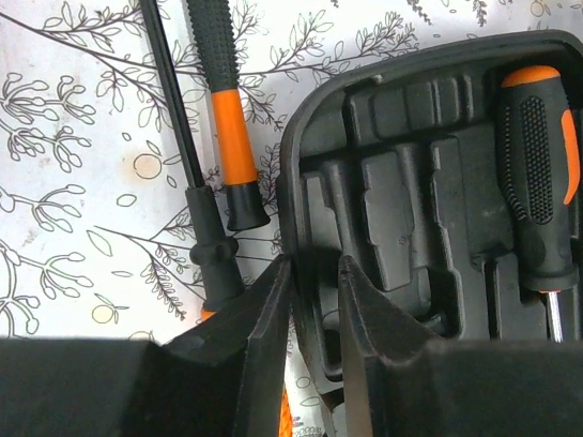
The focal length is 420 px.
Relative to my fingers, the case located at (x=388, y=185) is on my right.
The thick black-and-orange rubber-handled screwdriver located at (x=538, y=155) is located 0.101 m from the end effector's fingertips.
